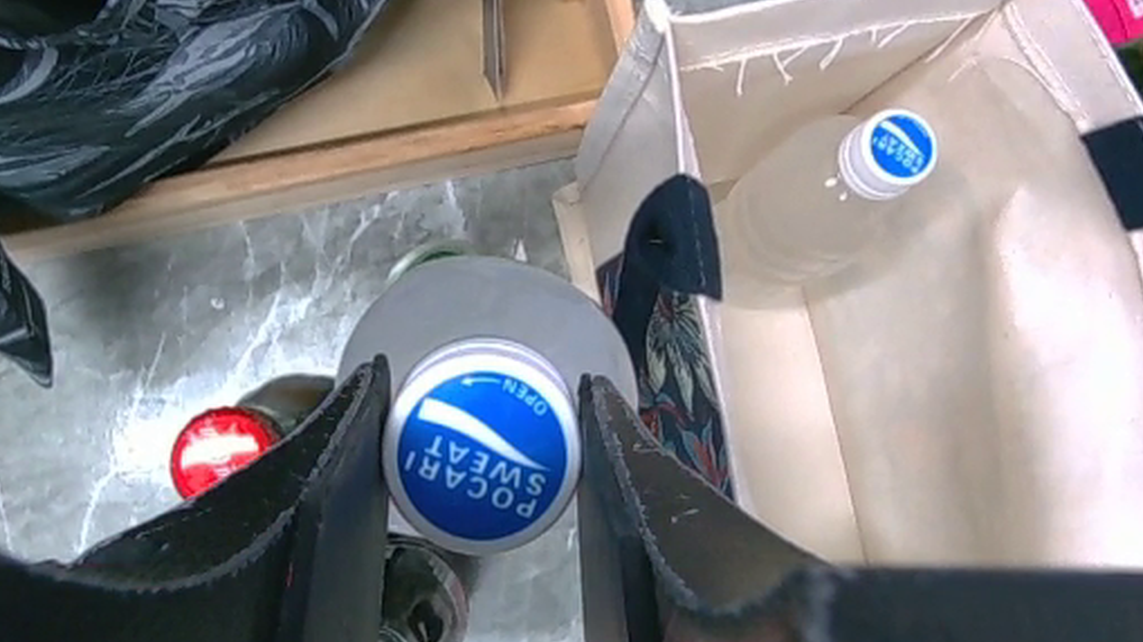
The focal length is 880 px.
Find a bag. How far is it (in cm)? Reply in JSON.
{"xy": [953, 402], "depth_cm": 40.8}
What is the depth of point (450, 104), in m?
0.53
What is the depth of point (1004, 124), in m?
0.33
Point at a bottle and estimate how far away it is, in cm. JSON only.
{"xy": [809, 207], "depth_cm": 37.0}
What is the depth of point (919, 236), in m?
0.41
